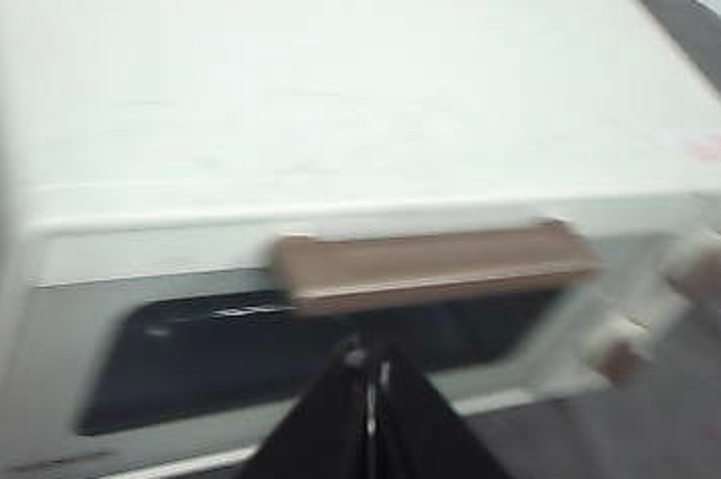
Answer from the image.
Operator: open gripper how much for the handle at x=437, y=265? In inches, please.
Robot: 1.0 in
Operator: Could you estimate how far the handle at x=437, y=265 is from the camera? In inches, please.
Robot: 12.9 in
